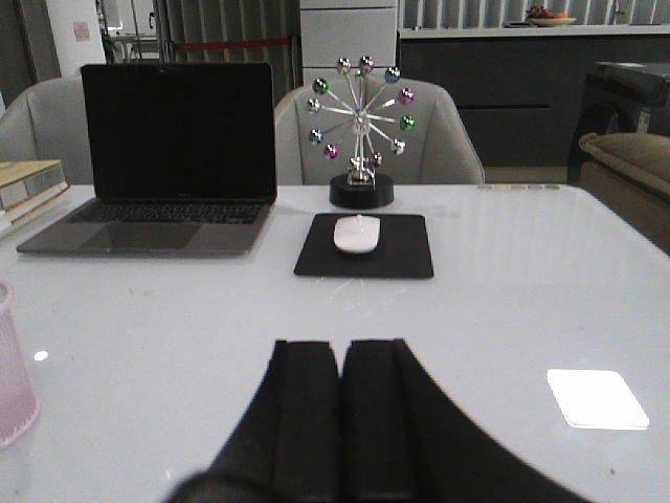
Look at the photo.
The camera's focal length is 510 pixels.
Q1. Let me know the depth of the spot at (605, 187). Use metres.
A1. 1.451

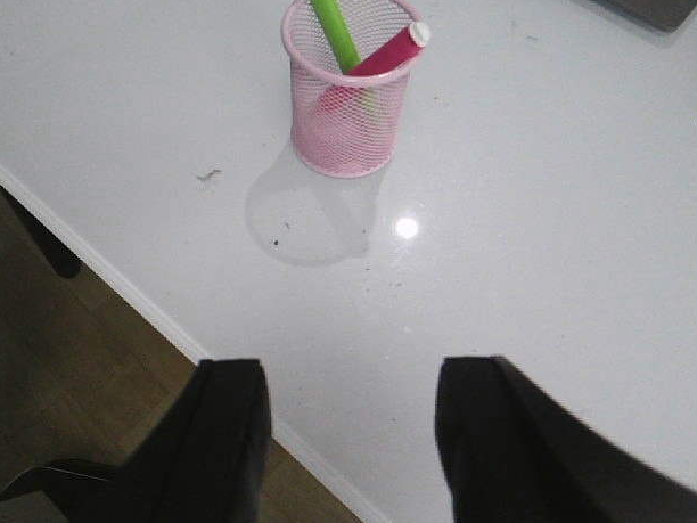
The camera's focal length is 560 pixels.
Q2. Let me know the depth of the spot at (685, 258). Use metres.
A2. 0.399

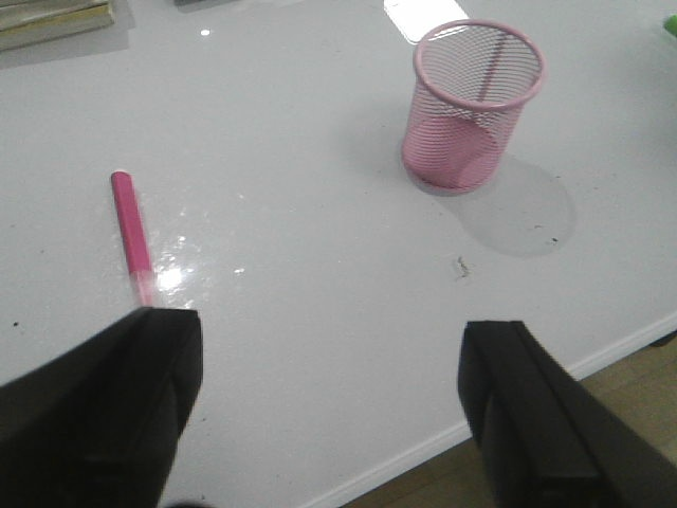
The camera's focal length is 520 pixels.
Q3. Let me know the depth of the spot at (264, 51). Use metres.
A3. 0.506

